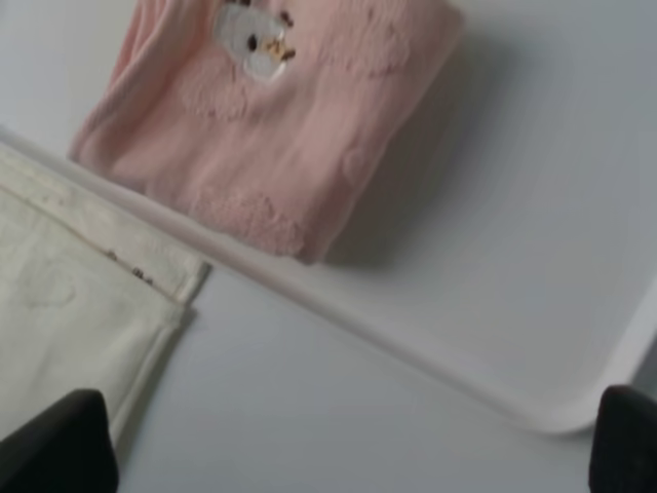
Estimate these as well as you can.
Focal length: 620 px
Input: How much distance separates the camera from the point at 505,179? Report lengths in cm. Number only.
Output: 27.7
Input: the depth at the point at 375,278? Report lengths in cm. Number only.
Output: 29.0
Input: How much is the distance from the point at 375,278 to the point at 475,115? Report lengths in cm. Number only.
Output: 8.6
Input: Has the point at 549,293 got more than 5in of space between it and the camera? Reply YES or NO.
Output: YES
